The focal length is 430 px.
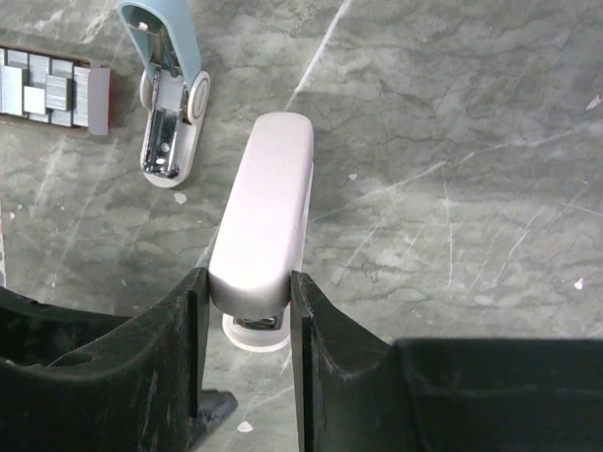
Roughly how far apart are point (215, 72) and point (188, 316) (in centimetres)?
14.7

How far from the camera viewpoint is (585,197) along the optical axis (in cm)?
22.8

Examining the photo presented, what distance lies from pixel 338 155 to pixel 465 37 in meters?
0.08

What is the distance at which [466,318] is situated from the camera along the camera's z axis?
0.824 ft

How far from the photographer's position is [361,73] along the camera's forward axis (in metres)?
0.22

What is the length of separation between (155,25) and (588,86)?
199mm

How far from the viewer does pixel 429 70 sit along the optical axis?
0.22 metres

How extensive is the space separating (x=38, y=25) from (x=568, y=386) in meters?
0.28

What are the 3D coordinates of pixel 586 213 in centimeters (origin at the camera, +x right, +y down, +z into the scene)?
(14.6, -0.6, 23.0)

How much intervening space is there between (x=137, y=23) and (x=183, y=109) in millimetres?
53

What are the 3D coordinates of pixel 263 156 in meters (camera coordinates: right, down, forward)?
(-0.016, -0.028, 0.175)

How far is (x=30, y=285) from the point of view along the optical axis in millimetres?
267

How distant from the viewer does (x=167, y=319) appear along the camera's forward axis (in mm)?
98

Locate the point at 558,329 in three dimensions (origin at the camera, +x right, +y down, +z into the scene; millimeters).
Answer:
(143, 58, 249)

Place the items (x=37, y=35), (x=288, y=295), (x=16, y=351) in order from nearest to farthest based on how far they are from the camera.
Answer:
(x=288, y=295) < (x=16, y=351) < (x=37, y=35)

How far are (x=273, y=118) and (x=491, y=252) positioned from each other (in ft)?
0.46

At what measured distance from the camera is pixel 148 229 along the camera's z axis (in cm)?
25.0

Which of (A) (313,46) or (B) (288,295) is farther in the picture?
(A) (313,46)

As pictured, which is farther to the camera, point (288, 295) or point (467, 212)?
point (467, 212)

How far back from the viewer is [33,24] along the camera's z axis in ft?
0.73

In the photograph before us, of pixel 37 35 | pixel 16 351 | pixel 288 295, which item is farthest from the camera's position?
pixel 37 35

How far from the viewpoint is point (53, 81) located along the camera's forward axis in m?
0.22

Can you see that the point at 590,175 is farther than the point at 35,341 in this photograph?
Yes
